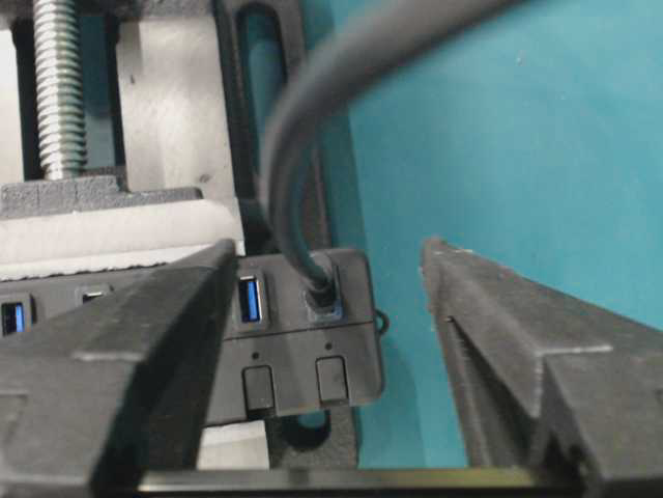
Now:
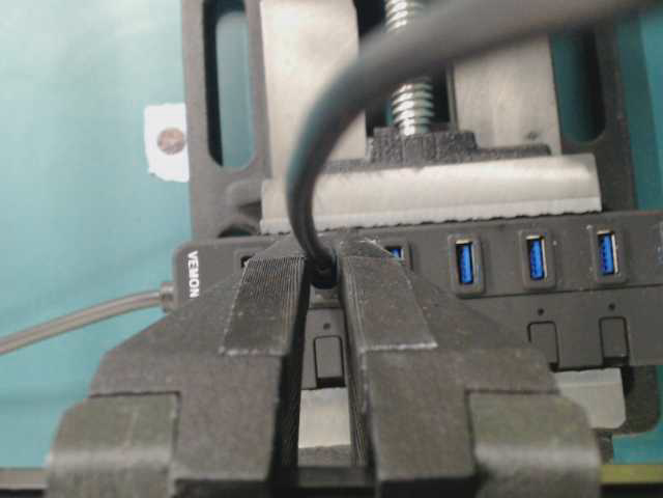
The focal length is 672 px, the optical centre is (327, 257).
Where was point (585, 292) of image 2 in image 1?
[228, 341]
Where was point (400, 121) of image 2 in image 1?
[47, 165]
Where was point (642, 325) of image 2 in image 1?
[288, 373]
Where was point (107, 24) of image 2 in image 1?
out of view
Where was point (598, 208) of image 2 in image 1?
[242, 252]
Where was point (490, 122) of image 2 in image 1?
[160, 166]
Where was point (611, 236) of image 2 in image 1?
[255, 281]
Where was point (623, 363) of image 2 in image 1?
[269, 415]
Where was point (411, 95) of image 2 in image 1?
[58, 138]
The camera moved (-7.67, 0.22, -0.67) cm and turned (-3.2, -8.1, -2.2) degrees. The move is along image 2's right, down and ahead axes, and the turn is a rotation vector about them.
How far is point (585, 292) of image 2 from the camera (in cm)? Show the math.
Same point in image 1: (228, 341)
Lens distortion: small
Without the rotation = (228, 341) rotated by (3.2, 8.1, 2.2) degrees = (322, 300)
Parallax in x = 322 - 585 = -263 px
Pixels from centre = 322 - 327 = -5 px
Depth = (focal length × move right - pixels from centre × move ahead) / parallax = (672 × (-7.67) - (-5) × (-0.67)) / (-263) = (-5154.24 - 3.35) / (-263) = -5157.59 / (-263) = 19.6 cm
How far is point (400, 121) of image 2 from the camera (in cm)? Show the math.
Same point in image 1: (47, 165)
Lens distortion: small
Without the rotation = (47, 165) rotated by (3.2, 8.1, 2.2) degrees = (155, 123)
Parallax in x = 155 - 400 = -245 px
Pixels from centre = 155 - 327 = -172 px
Depth = (focal length × move right - pixels from centre × move ahead) / parallax = (672 × (-7.67) - (-172) × (-0.67)) / (-245) = (-5154.24 - 115.24) / (-245) = -5269.48 / (-245) = 21.5 cm
